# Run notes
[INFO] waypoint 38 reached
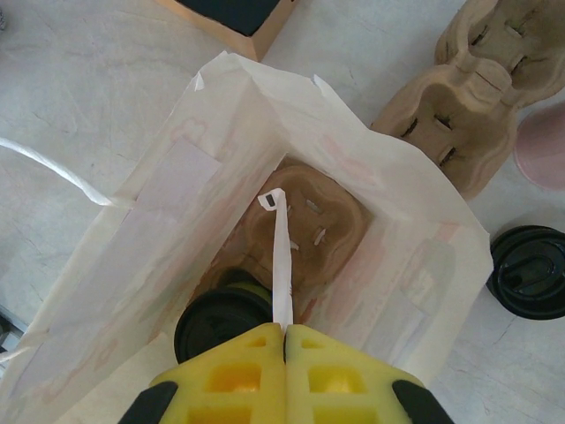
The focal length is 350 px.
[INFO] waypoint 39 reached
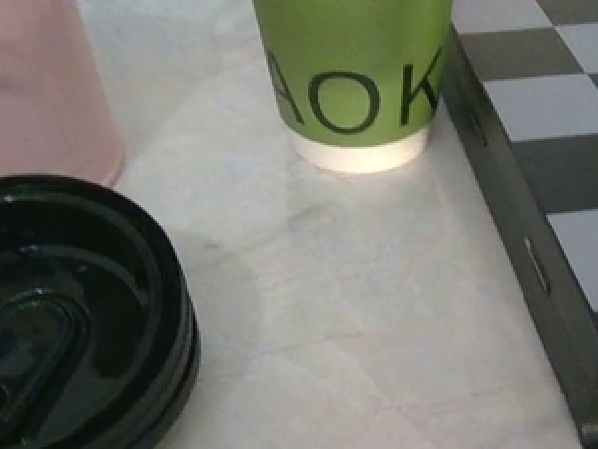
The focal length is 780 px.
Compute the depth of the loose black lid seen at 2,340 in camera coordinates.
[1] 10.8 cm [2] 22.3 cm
[2]
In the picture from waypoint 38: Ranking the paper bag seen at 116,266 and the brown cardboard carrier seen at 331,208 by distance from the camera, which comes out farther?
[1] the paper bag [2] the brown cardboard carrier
[2]
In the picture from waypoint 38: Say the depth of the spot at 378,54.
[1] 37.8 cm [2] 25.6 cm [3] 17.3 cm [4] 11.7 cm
[1]
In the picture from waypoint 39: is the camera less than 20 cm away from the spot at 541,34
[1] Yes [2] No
[2]
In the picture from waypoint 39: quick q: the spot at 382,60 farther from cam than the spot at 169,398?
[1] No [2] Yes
[2]
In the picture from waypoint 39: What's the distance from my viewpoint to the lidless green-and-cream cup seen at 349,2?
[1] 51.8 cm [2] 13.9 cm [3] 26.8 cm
[3]
